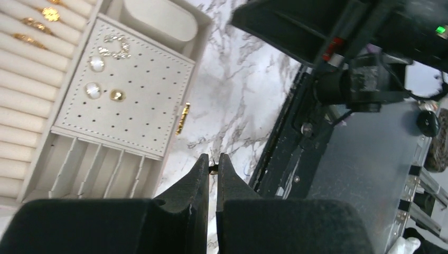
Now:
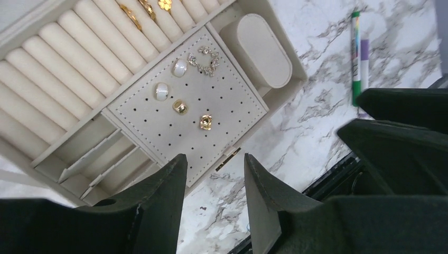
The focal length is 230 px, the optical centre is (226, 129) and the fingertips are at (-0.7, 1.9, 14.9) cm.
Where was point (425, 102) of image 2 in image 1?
out of view
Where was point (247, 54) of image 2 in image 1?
[147, 23]
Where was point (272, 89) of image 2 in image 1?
[190, 43]
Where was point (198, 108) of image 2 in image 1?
[133, 89]
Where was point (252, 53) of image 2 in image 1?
[151, 21]
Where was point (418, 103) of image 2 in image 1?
out of view
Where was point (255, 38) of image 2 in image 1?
[146, 7]
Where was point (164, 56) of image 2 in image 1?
[77, 60]
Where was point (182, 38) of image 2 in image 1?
[83, 38]
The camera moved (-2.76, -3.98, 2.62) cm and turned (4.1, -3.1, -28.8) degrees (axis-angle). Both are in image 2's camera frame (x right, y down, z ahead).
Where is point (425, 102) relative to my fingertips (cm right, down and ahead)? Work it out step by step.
Same point in image 1: out of view, so can't triangulate
Depth by eye ≈ 13.6 cm
Right of the camera ≈ 12.0 cm
Down from the camera ≈ -1.6 cm
From the fingertips = (right, down, depth) - fingertips = (12.0, -1.6, 13.6) - (-0.7, 1.9, 14.9) = (12.7, -3.5, -1.3) cm
Would closing now pinch that exact spot? no
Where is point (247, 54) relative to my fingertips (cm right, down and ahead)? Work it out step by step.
Same point in image 1: (147, 23)
Lens distortion: small
With the camera's turn undone = (147, 23) rotated by (-4.1, 3.1, 28.8) degrees = (216, 22)
Disparity in y = 22 - 54 = -32 px
Pixels from centre = 22 - 129 = -107 px
Depth = (focal length · move down - pixels from centre · move ahead) / disparity = (230 · (-3.98) - (-107) · 2.62) / (-32) = (-915.4 - (-280.34)) / (-32) = -635.06 / (-32) = 19.8 cm
Right of the camera = (x - centre x) · depth / focal length = (247 - 226) · 19.8 / 230 = 1.8 cm
Down from the camera = (y - centre y) · depth / focal length = (54 - 129) · 19.8 / 230 = -6.5 cm
From the fingertips = (right, down, depth) - fingertips = (1.8, -6.5, 19.8) - (-0.7, 1.9, 14.9) = (2.5, -8.4, 4.9) cm
Would closing now pinch that exact spot? no
